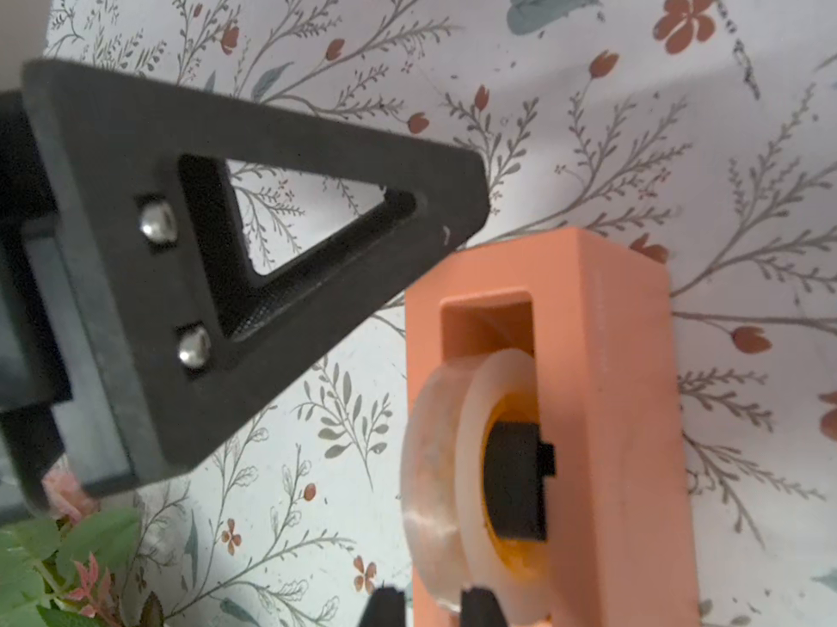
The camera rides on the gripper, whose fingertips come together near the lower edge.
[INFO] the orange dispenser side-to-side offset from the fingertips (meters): 0.02 to the right
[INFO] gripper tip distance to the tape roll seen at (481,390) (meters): 0.04
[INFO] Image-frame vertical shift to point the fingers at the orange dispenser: up
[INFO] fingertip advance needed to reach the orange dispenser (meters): 0.03
